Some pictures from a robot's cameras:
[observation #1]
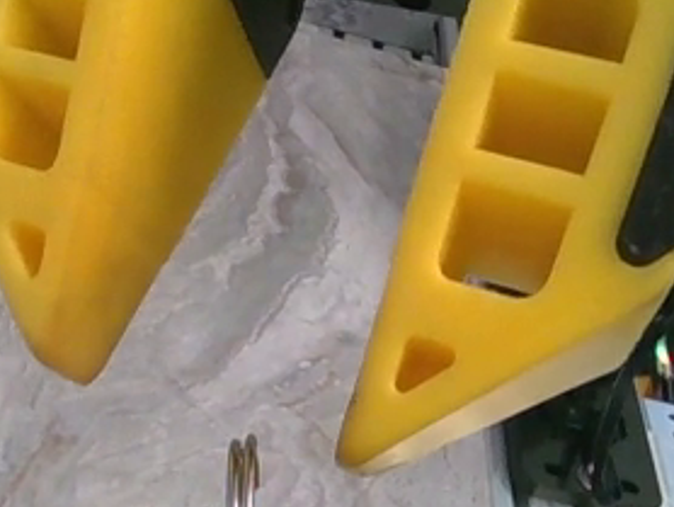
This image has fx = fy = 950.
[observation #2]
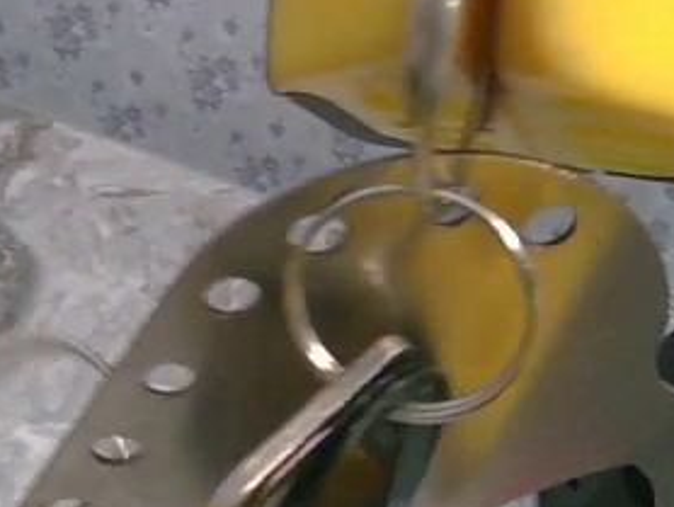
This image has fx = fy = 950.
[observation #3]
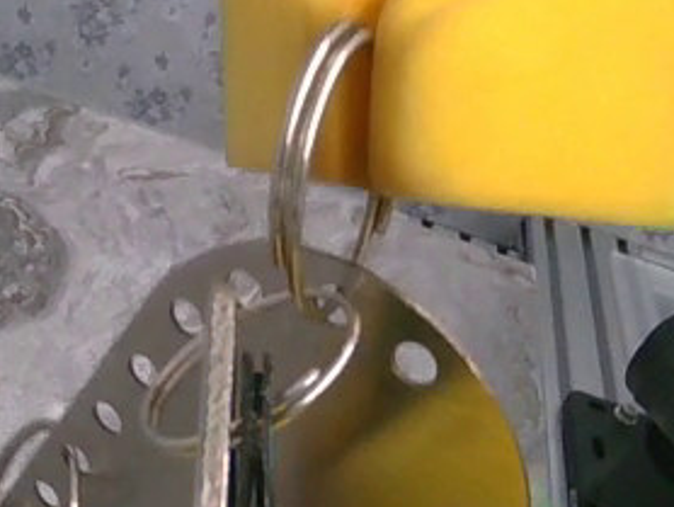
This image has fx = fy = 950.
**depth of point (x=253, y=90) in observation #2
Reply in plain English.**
72.4 centimeters.

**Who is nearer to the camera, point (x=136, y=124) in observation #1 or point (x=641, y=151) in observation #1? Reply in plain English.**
Point (x=641, y=151) in observation #1, I think.

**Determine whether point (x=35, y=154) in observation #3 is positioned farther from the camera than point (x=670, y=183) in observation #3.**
Yes

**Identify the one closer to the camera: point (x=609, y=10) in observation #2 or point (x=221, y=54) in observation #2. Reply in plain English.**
point (x=609, y=10) in observation #2

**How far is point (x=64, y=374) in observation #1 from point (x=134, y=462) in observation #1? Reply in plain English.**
They're about 28.5 centimeters apart.

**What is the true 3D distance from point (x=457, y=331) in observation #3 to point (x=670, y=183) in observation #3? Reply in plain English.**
My estimate is 51.5 centimeters.

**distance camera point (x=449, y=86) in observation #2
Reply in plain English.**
About 6.7 centimeters.

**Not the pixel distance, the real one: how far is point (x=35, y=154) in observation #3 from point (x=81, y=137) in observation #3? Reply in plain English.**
approx 4.3 centimeters

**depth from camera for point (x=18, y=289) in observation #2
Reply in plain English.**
Its depth is about 50.5 centimeters.

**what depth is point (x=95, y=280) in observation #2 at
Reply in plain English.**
Estimated at 53.7 centimeters.

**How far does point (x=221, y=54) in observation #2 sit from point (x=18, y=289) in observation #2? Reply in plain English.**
Approximately 27.9 centimeters.

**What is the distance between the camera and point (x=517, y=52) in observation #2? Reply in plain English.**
Its depth is about 6.6 centimeters.

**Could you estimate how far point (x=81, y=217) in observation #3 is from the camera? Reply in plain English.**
Roughly 57.0 centimeters from the viewpoint.

